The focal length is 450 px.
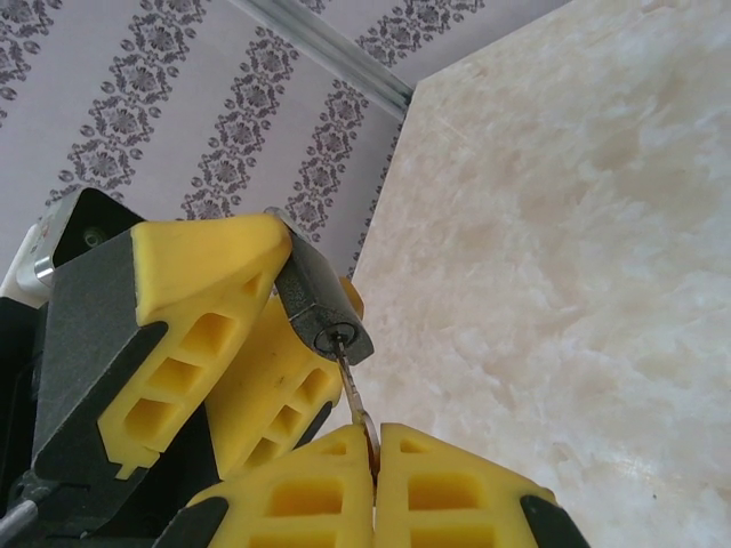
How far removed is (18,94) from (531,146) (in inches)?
22.03

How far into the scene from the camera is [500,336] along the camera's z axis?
39.2 cm

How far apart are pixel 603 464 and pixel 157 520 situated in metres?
0.273

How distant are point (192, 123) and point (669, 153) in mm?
541

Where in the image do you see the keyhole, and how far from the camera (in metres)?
(335, 338), 0.112 metres

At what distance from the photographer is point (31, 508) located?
9.0 cm

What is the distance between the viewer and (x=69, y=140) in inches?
20.59

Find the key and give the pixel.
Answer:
[350,383]

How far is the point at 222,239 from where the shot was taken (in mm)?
109

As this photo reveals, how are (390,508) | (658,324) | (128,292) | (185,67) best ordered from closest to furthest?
1. (390,508)
2. (128,292)
3. (658,324)
4. (185,67)

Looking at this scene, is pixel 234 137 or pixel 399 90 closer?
pixel 234 137

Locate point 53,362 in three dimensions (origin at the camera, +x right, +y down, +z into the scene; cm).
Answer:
(-7.0, 1.9, 10.0)

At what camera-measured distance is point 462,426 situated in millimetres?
390

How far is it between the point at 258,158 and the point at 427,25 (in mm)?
293

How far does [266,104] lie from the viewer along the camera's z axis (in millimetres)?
649

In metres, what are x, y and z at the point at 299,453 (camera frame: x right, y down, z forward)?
(-0.011, 0.030, 0.076)

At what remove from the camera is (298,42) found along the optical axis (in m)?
0.665

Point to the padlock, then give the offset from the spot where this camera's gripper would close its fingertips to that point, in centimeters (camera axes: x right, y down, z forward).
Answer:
[314, 296], offset (-1.2, -3.1, 1.0)

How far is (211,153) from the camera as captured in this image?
611mm
